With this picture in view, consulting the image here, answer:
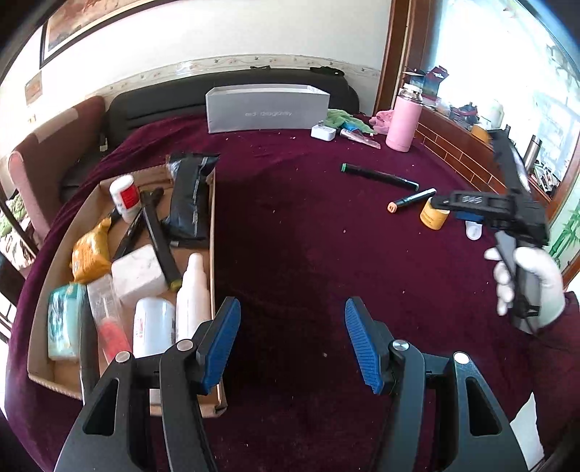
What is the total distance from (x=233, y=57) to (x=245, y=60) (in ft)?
0.29

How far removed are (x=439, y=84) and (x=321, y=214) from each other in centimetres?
138.4

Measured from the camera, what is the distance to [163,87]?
1054mm

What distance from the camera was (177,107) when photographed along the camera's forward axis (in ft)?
3.72

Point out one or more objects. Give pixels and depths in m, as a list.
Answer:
- grey box (266,109): 0.440 m
- pink flask (404,120): 0.427 m
- maroon cloth (308,254): 0.227 m
- cardboard tray (212,225): 0.194 m
- white charger (323,131): 0.450 m

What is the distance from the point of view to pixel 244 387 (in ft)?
0.43

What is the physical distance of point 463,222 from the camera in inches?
11.85

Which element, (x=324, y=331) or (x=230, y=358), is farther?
(x=324, y=331)

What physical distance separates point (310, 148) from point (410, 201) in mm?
221

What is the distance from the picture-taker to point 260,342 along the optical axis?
15.9cm

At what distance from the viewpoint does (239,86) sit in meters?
0.53

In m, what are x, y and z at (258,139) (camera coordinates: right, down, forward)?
(-0.066, -0.201, 0.433)

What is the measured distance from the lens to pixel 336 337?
0.17 m

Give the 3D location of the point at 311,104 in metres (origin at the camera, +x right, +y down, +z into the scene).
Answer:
(0.048, -0.304, 0.451)

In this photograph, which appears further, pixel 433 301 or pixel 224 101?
pixel 224 101

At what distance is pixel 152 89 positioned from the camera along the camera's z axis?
1037mm

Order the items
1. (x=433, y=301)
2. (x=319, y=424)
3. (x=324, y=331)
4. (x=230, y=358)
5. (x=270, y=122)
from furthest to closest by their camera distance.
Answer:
(x=270, y=122) > (x=433, y=301) > (x=324, y=331) > (x=230, y=358) > (x=319, y=424)

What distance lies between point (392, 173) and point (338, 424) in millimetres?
407
